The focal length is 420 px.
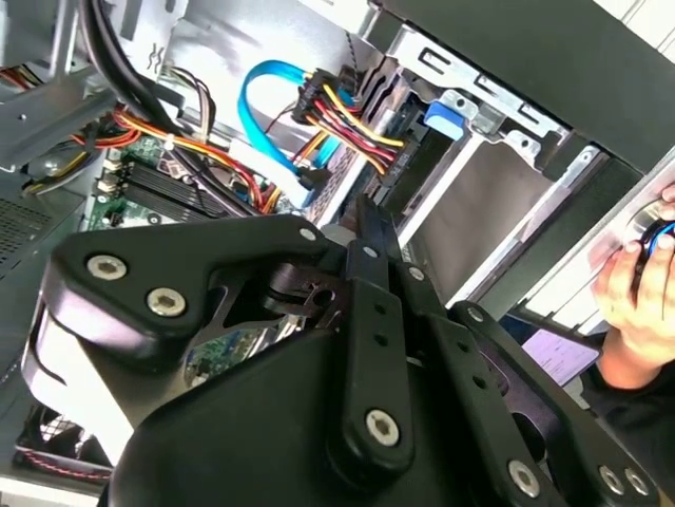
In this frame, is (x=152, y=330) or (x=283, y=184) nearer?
(x=152, y=330)

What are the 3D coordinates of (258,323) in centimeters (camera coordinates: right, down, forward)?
(-2.0, 1.9, 10.9)

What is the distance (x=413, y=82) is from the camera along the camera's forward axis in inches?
7.45

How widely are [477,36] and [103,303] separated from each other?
0.143 metres

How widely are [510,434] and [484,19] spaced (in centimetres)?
13.2

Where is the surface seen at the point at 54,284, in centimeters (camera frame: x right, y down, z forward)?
(-4.6, 0.5, 6.7)

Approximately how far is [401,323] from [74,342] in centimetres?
6.3

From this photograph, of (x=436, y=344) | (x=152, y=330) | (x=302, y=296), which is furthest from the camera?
(x=302, y=296)

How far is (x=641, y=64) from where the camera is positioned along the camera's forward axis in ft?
0.493

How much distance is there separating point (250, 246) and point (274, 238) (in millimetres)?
10

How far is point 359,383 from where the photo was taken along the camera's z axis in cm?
7.0

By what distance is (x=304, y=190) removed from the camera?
145 millimetres

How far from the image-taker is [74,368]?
0.070 metres

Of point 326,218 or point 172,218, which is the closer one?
point 326,218

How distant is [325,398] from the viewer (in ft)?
0.242

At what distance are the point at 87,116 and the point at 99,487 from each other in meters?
0.276

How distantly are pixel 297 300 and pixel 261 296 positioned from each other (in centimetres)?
1.0

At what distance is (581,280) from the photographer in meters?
0.428

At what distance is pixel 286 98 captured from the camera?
321 millimetres

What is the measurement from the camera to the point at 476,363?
0.297 feet

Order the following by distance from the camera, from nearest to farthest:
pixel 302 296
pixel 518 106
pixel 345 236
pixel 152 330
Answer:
pixel 152 330
pixel 302 296
pixel 345 236
pixel 518 106

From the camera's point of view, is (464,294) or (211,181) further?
(211,181)

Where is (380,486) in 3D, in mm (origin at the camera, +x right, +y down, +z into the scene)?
(6, 35, 61)
